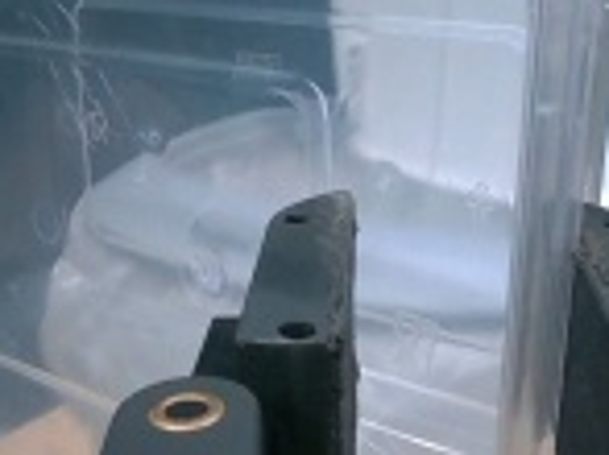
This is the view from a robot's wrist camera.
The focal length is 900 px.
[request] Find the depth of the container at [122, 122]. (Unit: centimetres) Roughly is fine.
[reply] 18
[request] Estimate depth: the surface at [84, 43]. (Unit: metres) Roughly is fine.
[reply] 0.18
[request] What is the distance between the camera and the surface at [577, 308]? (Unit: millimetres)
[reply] 89
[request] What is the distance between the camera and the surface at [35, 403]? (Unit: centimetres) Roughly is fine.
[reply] 20
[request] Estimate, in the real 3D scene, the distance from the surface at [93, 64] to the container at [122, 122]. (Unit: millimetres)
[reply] 12
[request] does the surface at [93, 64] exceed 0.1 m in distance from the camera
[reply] Yes
